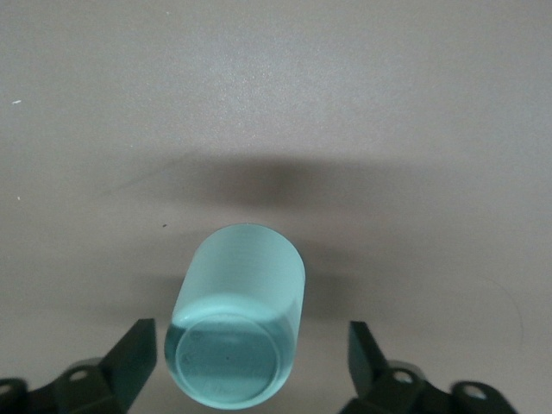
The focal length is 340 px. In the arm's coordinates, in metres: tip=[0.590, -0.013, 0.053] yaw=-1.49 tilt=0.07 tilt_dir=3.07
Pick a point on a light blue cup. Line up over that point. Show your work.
Light blue cup: at (230, 341)
Going straight down, the gripper lands at: (256, 329)
Error right in the picture ≈ -0.009 m
Error up in the picture ≈ 0.011 m, ignoring height (the point only appears below the landing spot because of the viewpoint)
Picture right, in the arm's axes = (cos(yaw), sin(yaw)) = (cos(-1.49), sin(-1.49)) = (0.081, -0.997)
Picture up, in the arm's axes = (-sin(yaw), cos(yaw)) = (0.997, 0.081)
Move = error right × picture right + error up × picture up = -0.009 × (0.081, -0.997) + 0.011 × (0.997, 0.081) = (0.010, 0.010) m
Target = tip + move = (0.590, -0.013) + (0.010, 0.010) = (0.600, -0.003) m
Length of the move = √(0.010² + 0.010²) = 0.014 m
Lined up already (within 0.02 m)? 0.014 < 0.02, so yes
